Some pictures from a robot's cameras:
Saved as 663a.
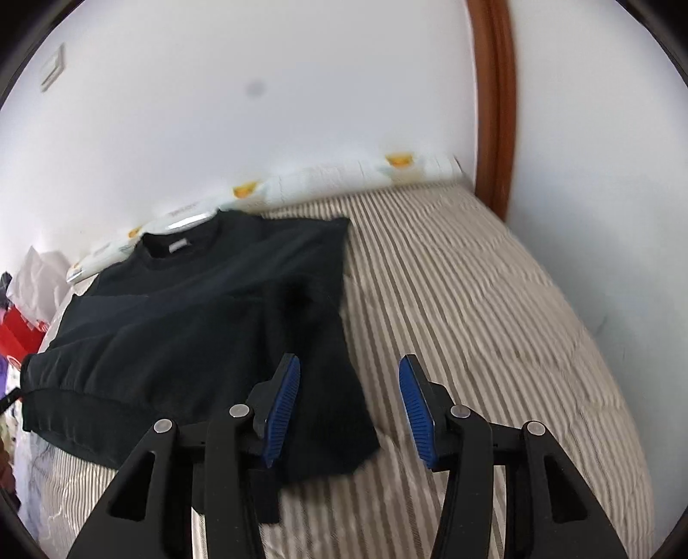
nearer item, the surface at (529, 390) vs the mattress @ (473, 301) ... The surface at (529, 390).
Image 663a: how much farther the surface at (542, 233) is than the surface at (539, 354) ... 183 millimeters.
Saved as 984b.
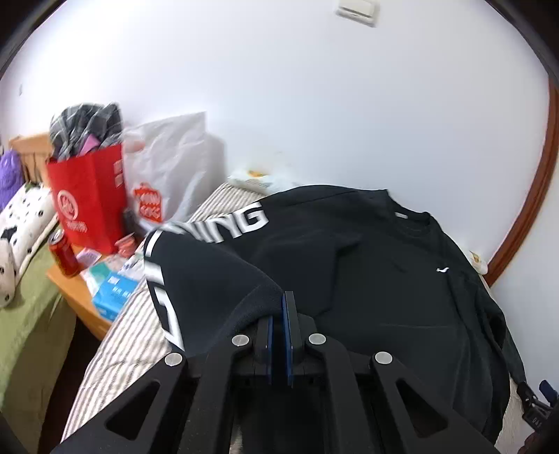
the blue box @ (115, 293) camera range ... 310 millimeters.
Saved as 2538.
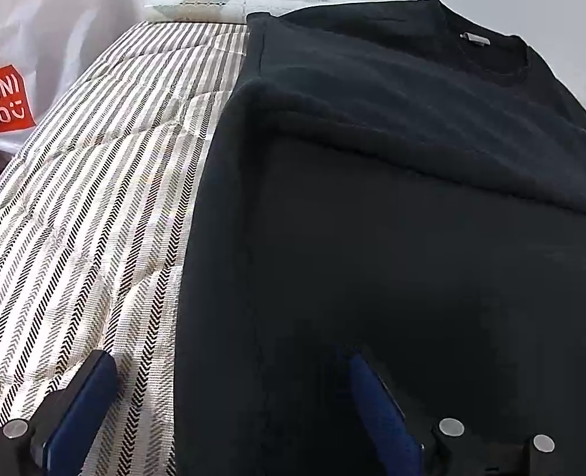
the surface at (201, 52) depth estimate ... 284 millimeters.
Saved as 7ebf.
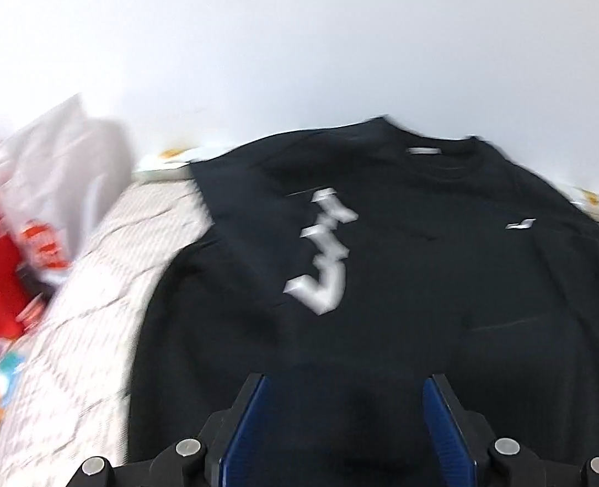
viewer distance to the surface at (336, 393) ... 219 millimeters.
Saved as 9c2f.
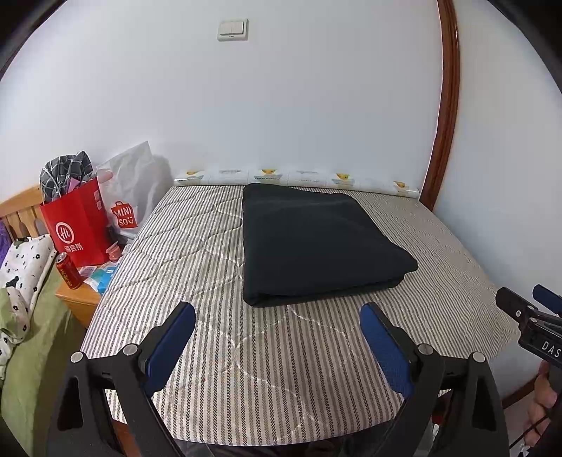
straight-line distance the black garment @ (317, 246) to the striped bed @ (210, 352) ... 205 millimeters.
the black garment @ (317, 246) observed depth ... 311 millimeters.
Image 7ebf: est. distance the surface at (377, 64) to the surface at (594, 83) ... 391 millimeters.
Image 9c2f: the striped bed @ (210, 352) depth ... 232 millimeters.
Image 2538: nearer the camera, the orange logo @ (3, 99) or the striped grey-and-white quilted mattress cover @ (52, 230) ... The striped grey-and-white quilted mattress cover.
